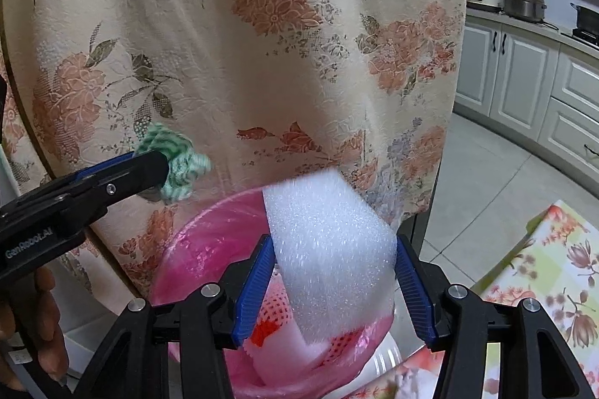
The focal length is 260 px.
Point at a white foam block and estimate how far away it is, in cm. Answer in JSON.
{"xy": [336, 251], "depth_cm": 10.2}
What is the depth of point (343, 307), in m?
0.116
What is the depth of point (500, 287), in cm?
24.2
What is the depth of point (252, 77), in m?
0.248
